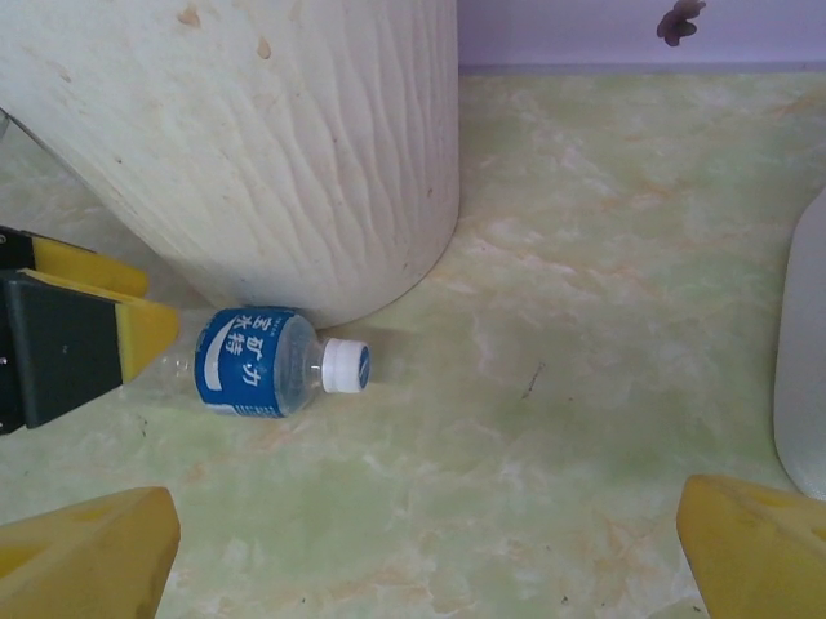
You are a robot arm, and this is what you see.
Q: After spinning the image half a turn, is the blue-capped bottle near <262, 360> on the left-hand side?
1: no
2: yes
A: 1
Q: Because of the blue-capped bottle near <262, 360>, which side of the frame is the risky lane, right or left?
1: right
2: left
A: 2
